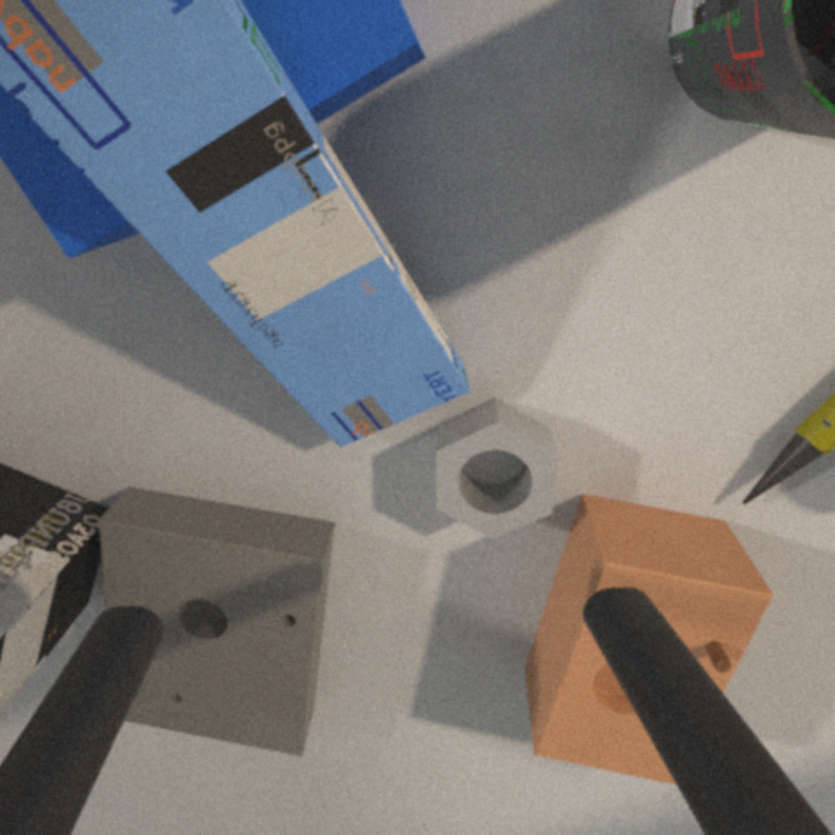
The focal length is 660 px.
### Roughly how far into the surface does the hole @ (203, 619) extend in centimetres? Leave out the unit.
0.8

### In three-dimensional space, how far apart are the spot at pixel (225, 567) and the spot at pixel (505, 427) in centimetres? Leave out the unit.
9.5

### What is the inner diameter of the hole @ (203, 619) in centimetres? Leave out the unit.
1.6

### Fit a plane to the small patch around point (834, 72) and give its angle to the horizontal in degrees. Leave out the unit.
0

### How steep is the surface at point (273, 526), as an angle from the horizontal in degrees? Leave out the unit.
90

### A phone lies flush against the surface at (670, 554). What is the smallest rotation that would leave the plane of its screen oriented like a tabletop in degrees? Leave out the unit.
90

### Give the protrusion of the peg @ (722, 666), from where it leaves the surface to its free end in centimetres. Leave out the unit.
0.7

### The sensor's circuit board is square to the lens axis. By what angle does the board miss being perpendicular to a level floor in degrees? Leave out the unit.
66

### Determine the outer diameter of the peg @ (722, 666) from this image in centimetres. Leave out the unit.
0.4

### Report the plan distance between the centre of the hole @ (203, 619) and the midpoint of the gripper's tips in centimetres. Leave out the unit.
8.9

